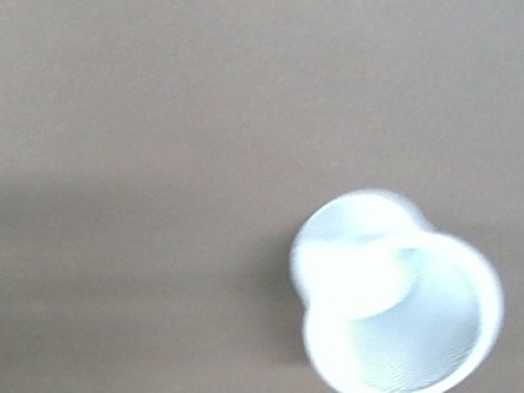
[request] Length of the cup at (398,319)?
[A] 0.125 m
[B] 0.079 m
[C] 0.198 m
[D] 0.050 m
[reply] A
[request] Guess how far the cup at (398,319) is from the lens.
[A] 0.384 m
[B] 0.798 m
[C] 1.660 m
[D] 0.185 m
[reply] A
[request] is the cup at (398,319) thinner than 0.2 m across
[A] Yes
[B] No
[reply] A
